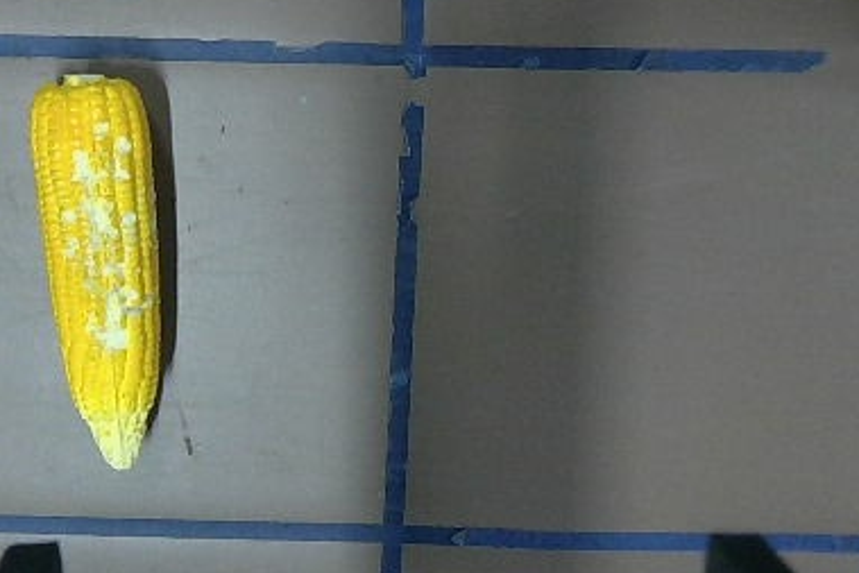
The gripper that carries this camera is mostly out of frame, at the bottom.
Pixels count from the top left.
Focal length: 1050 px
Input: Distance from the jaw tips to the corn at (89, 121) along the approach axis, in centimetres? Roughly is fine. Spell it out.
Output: twenty-eight centimetres
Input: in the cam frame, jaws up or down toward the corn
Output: up
